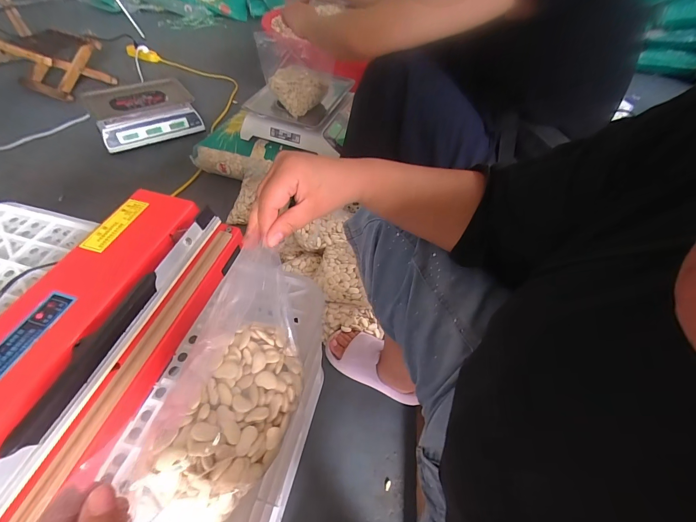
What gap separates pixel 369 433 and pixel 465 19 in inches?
31.16

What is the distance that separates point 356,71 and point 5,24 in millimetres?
2147

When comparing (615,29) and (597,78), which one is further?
(597,78)

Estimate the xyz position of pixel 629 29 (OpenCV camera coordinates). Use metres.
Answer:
(0.452, -0.371, 0.516)

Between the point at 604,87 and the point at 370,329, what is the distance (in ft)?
2.159

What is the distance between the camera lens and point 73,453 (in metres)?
0.289

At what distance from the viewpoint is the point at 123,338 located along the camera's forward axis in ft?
1.036

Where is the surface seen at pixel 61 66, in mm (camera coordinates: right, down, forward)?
(-1302, -885, 1459)

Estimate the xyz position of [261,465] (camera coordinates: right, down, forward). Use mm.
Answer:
(-77, 182, 286)

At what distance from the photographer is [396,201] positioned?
0.336 meters

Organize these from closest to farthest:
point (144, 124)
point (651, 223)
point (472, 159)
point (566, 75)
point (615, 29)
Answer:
point (651, 223), point (615, 29), point (566, 75), point (472, 159), point (144, 124)

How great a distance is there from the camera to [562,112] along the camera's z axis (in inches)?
24.85

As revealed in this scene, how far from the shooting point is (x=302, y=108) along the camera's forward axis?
92.2cm

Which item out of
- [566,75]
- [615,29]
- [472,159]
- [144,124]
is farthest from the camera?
[144,124]

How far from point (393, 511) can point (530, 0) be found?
85.1 cm

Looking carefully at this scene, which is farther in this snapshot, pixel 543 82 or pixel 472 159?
pixel 472 159

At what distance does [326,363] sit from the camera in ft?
2.364

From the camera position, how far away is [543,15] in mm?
491

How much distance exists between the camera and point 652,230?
0.287 m

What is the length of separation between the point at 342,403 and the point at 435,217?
493 mm

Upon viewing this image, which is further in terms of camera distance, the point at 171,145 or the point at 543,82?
the point at 171,145

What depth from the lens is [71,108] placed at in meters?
1.494

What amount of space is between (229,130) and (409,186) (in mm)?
961
